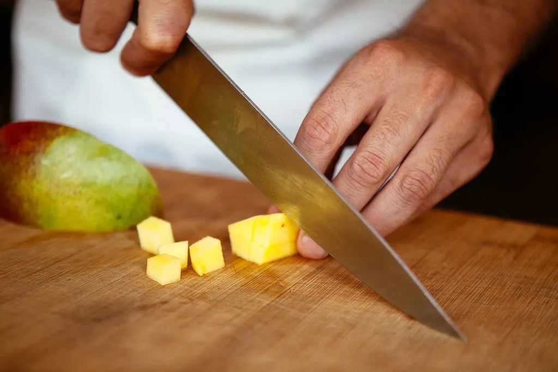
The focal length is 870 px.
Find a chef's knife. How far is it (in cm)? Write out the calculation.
Position in the image: (293, 181)
Endpoints: (132, 18), (462, 337)
Size in the image = √((462 − 132)² + (337 − 18)²) = 459 px
Physical size ≈ 21.5 cm
Distance = focal length × physical size / size in the image = 870 × 21.5 / 459 = 40.8 cm
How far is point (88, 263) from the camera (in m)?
0.41
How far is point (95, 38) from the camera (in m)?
0.46
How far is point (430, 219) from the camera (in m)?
0.49
